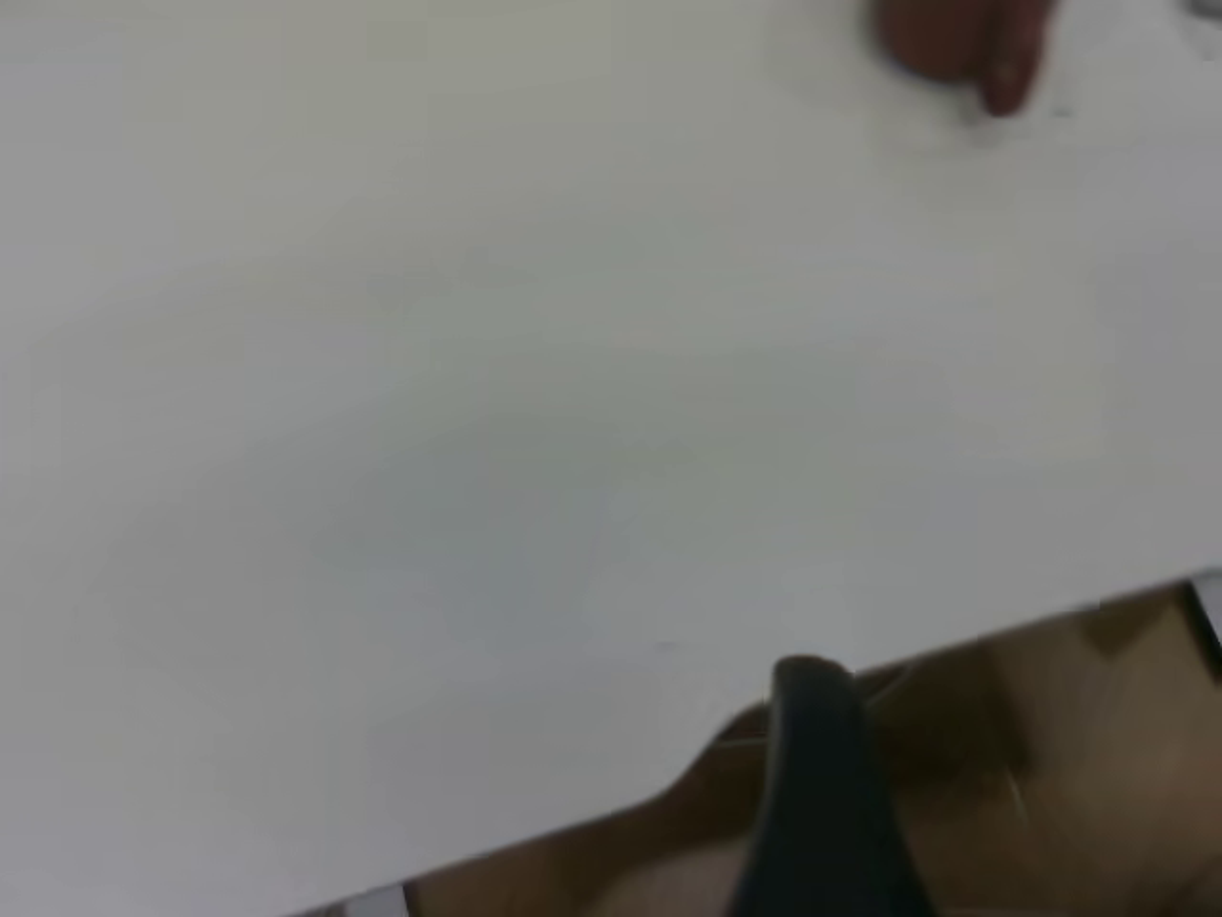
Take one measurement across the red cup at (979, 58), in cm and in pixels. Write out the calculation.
True span: about 7.1 cm
Endpoints: (892, 58), (1041, 58)
Span in pixels = 1041 - 892 = 149 px
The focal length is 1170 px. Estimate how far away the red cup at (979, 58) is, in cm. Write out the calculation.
Distance from the camera = focal length * true span / span in pixels = 1170 * 7.1 / 149 = 55.8 cm
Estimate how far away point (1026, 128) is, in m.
0.556
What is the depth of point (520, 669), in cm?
47.7
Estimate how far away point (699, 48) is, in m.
0.576
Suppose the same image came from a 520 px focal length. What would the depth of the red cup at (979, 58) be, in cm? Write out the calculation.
Distance from the camera = focal length * true span / span in pixels = 520 * 7.1 / 149 = 24.8 cm
